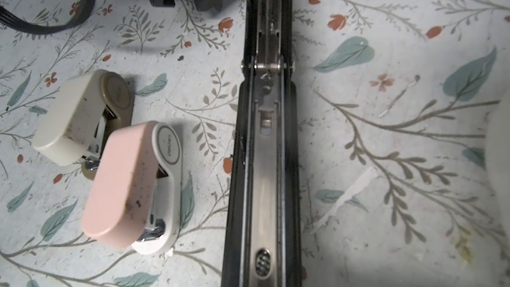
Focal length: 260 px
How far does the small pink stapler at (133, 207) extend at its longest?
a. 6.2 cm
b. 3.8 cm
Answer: a
